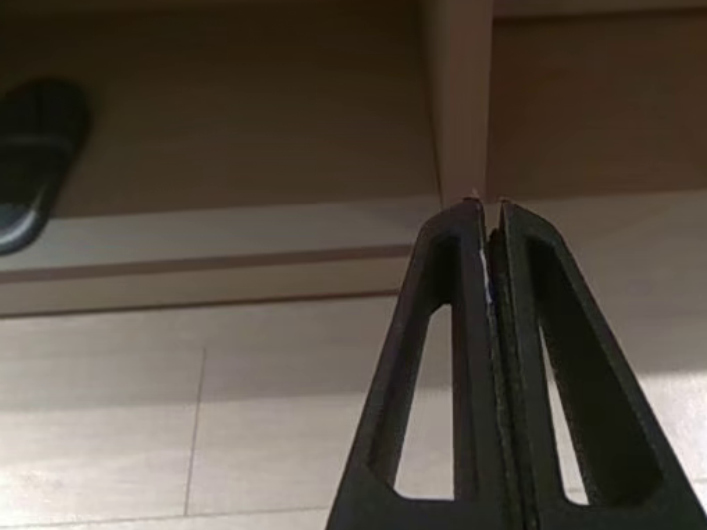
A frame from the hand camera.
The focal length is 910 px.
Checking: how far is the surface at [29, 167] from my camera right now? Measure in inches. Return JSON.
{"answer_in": 39.8}

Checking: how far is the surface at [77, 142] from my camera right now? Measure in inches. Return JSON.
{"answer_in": 41.9}

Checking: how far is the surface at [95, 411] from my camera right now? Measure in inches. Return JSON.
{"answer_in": 35.9}

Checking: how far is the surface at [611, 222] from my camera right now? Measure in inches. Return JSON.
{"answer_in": 40.8}

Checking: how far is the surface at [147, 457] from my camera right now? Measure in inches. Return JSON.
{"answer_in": 34.2}

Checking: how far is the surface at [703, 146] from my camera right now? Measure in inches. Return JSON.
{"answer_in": 43.8}

